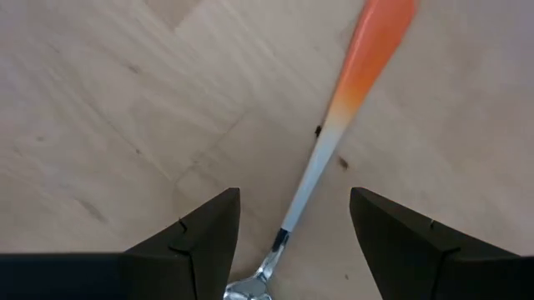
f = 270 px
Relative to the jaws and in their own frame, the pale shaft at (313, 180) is 10 mm to the right, 1 mm up and 13 mm forward.
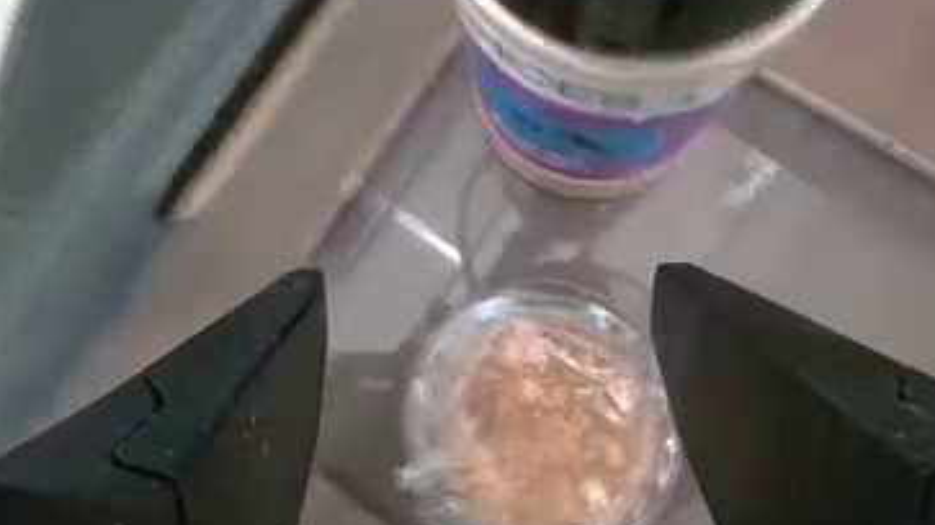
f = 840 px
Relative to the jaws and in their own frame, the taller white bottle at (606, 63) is 11 mm to the right, 34 mm up and 12 mm back.
